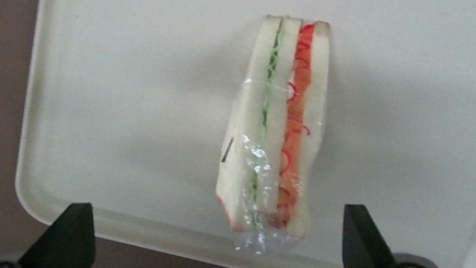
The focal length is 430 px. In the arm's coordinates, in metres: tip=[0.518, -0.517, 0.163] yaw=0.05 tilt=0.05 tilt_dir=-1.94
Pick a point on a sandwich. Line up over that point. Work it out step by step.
Sandwich: at (278, 136)
Going straight down, the gripper lands at: (234, 134)
Error right in the picture ≈ 0.025 m
Error up in the picture ≈ 0.001 m
Picture right, in the arm's axes = (cos(yaw), sin(yaw)) = (cos(0.05), sin(0.05)) = (0.999, 0.050)
Picture up, in the arm's axes = (-sin(yaw), cos(yaw)) = (-0.050, 0.999)
Move = error right × picture right + error up × picture up = 0.025 × (0.999, 0.050) + 0.001 × (-0.050, 0.999) = (0.025, 0.002) m
Goal = tip + move = (0.518, -0.517) + (0.025, 0.002) = (0.543, -0.515) m
Length of the move = √(0.025² + 0.002²) = 0.025 m
Lined up already (within 0.02 m)? 0.025 ≥ 0.02, so no
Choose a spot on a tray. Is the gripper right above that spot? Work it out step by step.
Tray: at (140, 24)
Going straight down, the gripper lands at: (234, 134)
Error right in the picture ≈ -0.070 m
Error up in the picture ≈ 0.059 m
Picture right, in the arm's axes = (cos(yaw), sin(yaw)) = (cos(0.05), sin(0.05)) = (0.999, 0.050)
Picture up, in the arm's axes = (-sin(yaw), cos(yaw)) = (-0.050, 0.999)
Move = error right × picture right + error up × picture up = -0.070 × (0.999, 0.050) + 0.059 × (-0.050, 0.999) = (-0.073, 0.055) m
Goal = tip + move = (0.518, -0.517) + (-0.073, 0.055) = (0.445, -0.462) m
Length of the move = √((-0.073)² + 0.055²) = 0.091 m
Lined up (within 0.02 m)? 0.091 ≥ 0.02, so no
